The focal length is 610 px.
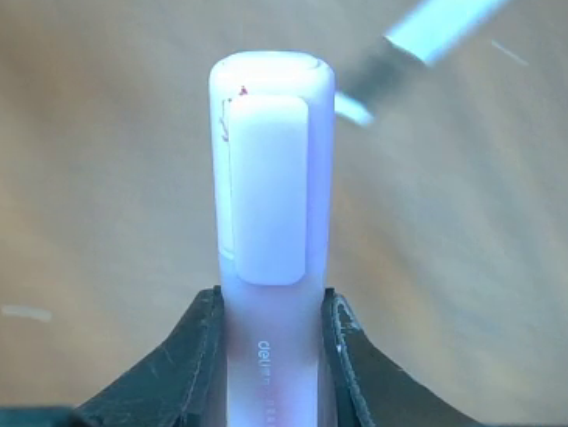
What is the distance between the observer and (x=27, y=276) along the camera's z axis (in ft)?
1.01

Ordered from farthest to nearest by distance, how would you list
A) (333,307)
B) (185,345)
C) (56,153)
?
(56,153), (333,307), (185,345)

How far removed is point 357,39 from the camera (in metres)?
0.28

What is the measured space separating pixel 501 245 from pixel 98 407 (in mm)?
236

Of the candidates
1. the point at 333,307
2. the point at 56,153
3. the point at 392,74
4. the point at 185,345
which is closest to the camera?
the point at 185,345

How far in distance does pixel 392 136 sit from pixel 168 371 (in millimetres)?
209

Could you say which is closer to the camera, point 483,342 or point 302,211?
point 302,211

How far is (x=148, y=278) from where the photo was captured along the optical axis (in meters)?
0.30

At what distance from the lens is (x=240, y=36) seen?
0.29 metres

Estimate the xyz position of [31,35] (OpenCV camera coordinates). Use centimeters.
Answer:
(-12.4, -8.7, 30.0)

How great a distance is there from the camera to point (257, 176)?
0.12 meters

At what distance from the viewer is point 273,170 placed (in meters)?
0.11

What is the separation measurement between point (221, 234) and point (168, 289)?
0.18 metres

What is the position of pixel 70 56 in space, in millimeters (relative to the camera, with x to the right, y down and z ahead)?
(-104, -76, 299)

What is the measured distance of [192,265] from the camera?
29.8cm

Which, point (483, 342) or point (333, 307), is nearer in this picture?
point (333, 307)

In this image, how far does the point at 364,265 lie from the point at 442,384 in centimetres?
6.7

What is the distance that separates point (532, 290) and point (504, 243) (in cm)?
2.5

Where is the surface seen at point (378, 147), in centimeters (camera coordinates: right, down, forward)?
(4.4, -3.0, 28.4)

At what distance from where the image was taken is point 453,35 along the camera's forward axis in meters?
0.28

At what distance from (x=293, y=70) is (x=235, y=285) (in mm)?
46

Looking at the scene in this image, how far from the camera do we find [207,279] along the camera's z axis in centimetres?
29.8

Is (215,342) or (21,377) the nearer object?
(215,342)
